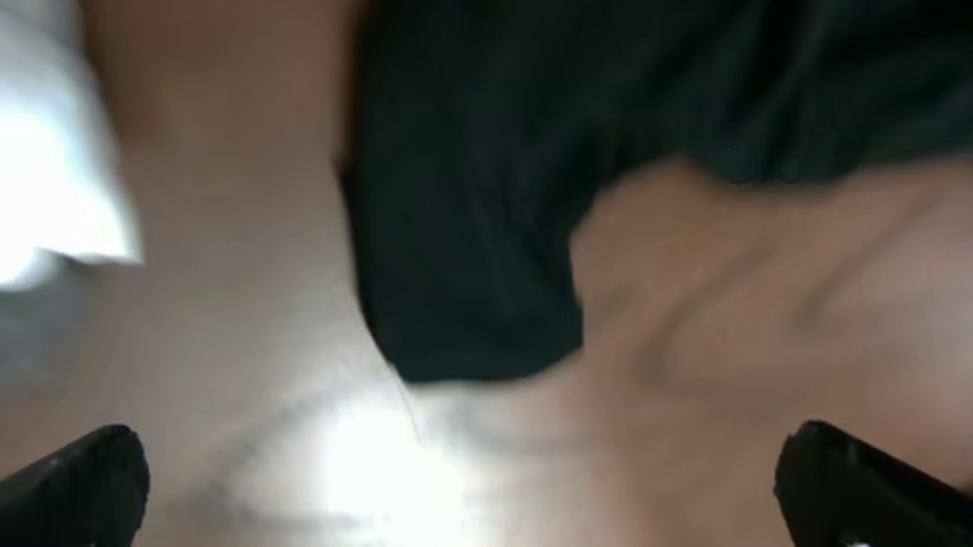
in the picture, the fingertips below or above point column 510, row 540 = above
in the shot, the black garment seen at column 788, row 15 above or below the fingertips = above
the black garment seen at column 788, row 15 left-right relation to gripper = right
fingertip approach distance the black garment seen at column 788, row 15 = 25.1 cm
